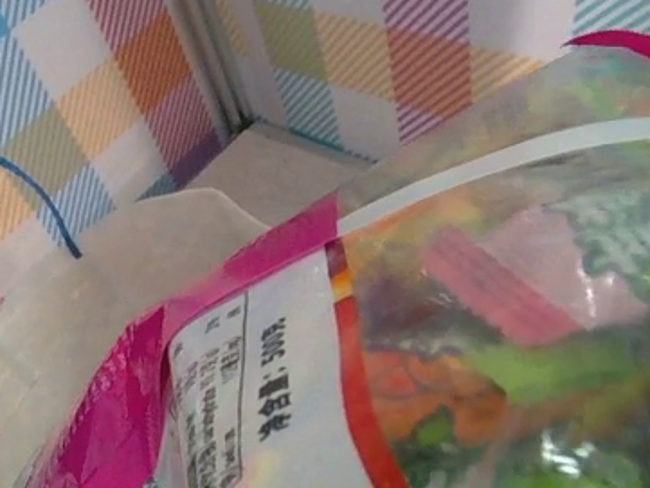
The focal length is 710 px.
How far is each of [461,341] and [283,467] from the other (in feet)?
0.078

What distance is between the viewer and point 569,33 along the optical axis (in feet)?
1.873

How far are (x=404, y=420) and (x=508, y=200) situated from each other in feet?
0.113

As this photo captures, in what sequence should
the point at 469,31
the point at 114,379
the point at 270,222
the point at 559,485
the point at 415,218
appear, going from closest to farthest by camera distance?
1. the point at 559,485
2. the point at 415,218
3. the point at 114,379
4. the point at 469,31
5. the point at 270,222

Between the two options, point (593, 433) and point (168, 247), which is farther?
point (168, 247)

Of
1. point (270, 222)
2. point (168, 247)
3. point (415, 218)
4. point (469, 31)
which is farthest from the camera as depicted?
point (270, 222)

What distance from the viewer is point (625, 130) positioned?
0.100m

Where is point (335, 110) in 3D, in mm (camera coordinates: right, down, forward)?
(10, -147, 815)

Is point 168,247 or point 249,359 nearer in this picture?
point 249,359

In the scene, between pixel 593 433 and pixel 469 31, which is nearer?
pixel 593 433

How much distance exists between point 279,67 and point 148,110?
16.4cm

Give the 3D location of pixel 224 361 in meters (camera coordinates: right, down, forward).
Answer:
(-0.012, 0.014, 0.084)

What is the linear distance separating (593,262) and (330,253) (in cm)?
3.1

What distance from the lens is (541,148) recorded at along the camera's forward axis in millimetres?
99

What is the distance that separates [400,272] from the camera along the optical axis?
0.282 feet

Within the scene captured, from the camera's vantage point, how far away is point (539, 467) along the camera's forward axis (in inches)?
2.64

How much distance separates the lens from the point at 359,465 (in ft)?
0.218

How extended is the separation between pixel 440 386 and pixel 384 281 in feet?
0.054

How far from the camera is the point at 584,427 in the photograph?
0.070 metres

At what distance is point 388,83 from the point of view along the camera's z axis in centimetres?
73.2

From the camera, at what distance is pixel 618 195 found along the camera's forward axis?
91 mm

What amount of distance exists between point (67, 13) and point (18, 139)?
13.8 centimetres

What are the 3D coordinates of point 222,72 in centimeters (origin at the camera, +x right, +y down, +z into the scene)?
(-12.8, -20.9, 88.1)
